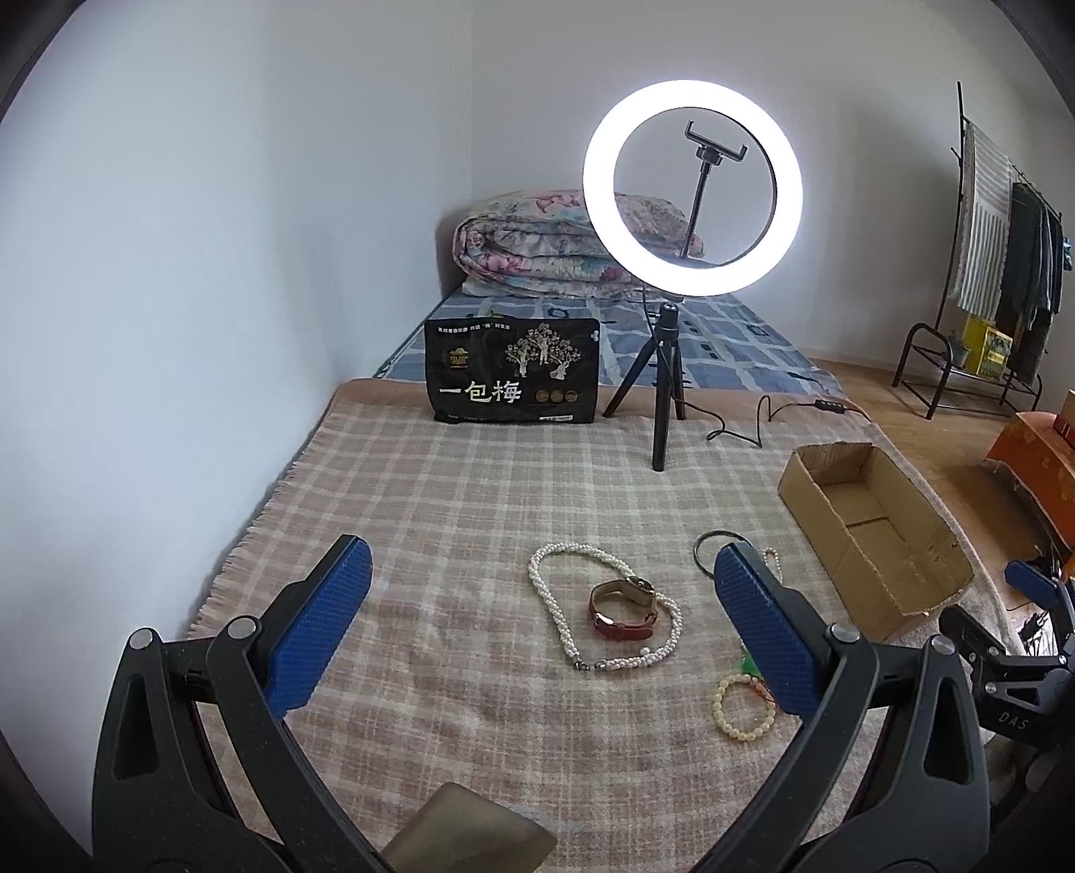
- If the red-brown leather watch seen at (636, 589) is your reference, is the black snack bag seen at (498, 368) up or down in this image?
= up
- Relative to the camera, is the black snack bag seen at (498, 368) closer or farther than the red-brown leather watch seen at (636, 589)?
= farther
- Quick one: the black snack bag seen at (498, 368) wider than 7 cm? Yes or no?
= Yes.
